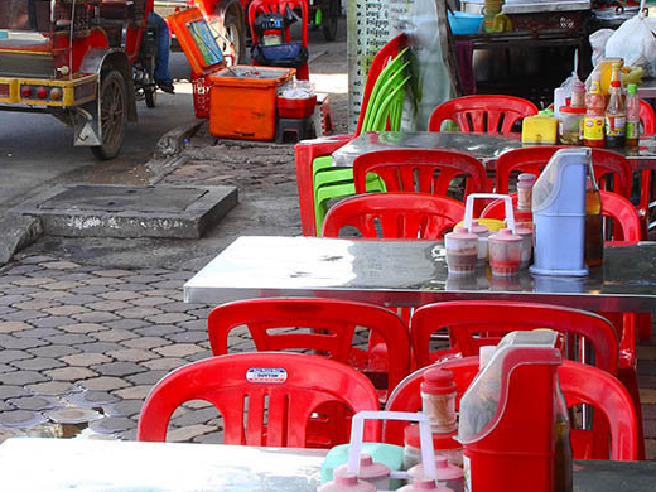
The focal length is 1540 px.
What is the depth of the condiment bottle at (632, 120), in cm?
709.8
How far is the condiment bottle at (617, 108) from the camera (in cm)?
699.6
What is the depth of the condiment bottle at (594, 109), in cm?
688.1
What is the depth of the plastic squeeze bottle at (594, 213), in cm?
495.3
